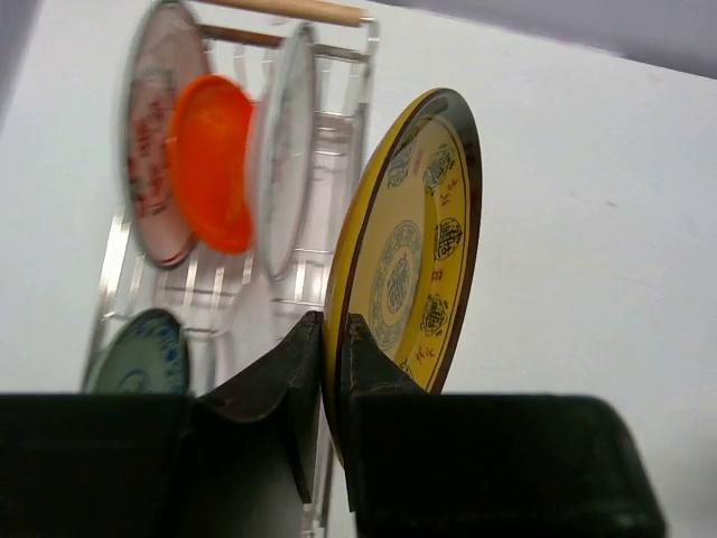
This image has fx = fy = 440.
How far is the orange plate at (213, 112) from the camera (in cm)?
35.9
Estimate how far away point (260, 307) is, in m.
0.454
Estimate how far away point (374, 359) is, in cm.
10.0
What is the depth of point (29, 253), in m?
0.442
